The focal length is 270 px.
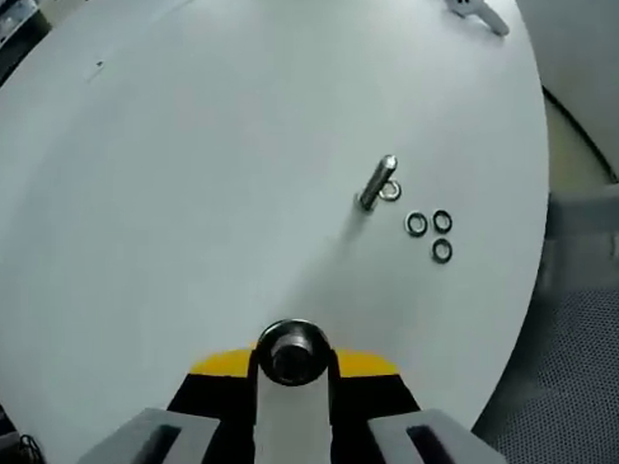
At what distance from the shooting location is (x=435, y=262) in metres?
0.184

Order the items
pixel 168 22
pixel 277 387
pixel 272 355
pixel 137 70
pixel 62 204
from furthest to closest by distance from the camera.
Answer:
pixel 168 22, pixel 137 70, pixel 62 204, pixel 277 387, pixel 272 355

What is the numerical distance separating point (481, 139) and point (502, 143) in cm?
3.4

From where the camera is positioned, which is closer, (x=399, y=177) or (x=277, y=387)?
(x=277, y=387)

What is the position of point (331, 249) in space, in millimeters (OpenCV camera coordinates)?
(15, 12, 183)

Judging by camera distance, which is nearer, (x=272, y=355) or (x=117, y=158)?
(x=272, y=355)

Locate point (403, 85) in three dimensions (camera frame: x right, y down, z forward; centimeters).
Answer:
(9.8, -14.7, 23.2)

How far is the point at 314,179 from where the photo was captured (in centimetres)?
19.7

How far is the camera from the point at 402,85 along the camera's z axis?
0.232 metres

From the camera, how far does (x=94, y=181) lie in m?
0.190

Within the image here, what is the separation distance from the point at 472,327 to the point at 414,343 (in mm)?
52

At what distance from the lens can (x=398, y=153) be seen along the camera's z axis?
20.8cm

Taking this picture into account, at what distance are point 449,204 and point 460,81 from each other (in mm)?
172

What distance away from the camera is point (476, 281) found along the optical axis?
0.595 feet

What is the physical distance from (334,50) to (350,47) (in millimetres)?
20

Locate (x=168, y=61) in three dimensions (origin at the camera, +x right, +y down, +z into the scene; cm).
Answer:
(-16.0, -20.0, 23.5)

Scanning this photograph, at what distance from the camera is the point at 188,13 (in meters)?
0.270

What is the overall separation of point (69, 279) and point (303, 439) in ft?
0.769

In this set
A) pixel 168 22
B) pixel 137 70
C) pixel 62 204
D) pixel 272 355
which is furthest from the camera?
pixel 168 22

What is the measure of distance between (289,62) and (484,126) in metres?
0.216

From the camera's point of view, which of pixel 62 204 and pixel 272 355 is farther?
pixel 62 204

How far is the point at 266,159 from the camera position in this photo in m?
0.200

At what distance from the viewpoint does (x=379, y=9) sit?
282 millimetres
